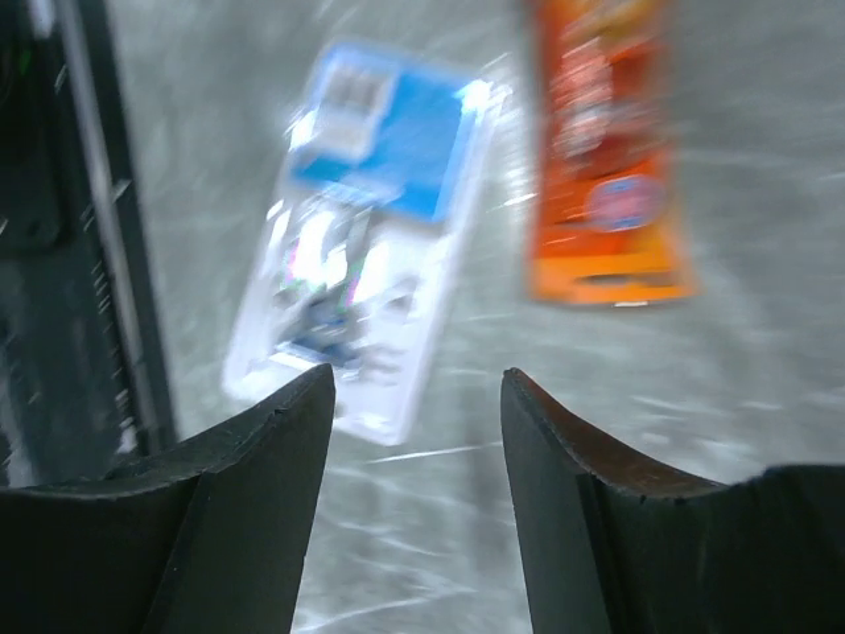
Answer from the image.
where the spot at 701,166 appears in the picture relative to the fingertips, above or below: Above.
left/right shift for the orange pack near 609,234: Right 8.9 cm.
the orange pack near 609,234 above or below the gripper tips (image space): Above.
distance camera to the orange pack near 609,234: 24.7 cm.
